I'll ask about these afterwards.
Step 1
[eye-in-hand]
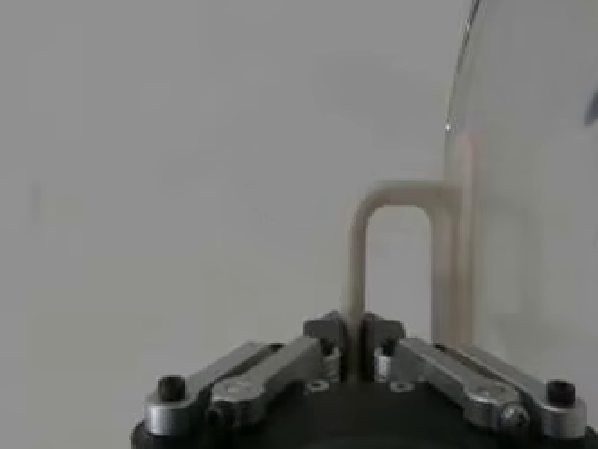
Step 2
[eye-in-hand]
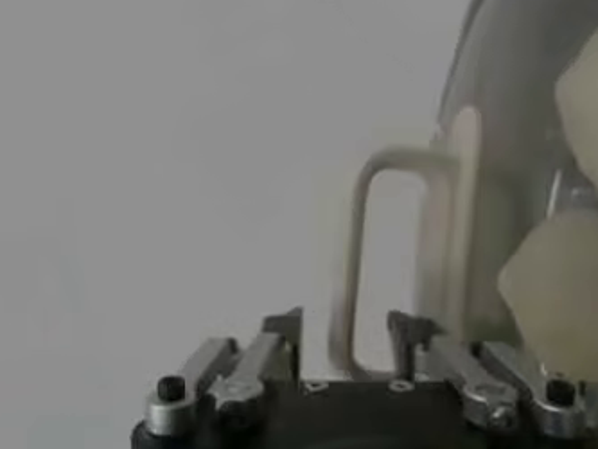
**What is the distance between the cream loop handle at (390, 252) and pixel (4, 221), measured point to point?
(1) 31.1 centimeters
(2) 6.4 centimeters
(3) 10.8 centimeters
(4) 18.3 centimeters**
1

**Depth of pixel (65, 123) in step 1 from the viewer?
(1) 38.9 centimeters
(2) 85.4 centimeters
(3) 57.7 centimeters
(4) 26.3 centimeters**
3

